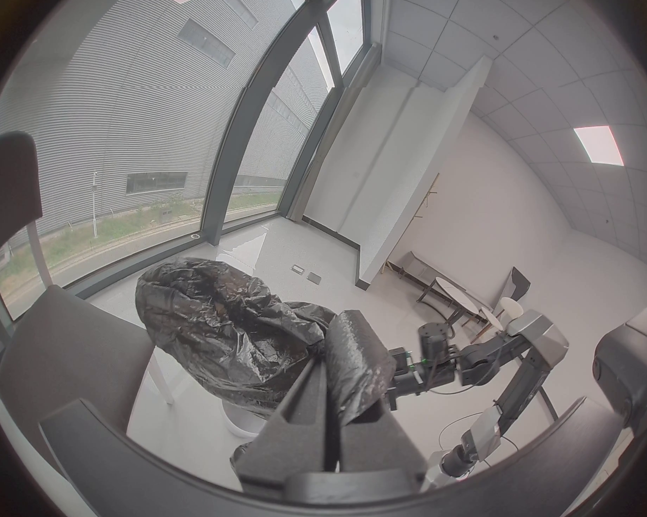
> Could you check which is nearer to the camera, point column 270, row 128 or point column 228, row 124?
point column 228, row 124
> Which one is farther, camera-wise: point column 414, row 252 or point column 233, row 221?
point column 414, row 252
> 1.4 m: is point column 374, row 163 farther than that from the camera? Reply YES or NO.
YES
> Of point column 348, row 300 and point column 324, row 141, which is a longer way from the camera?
point column 324, row 141
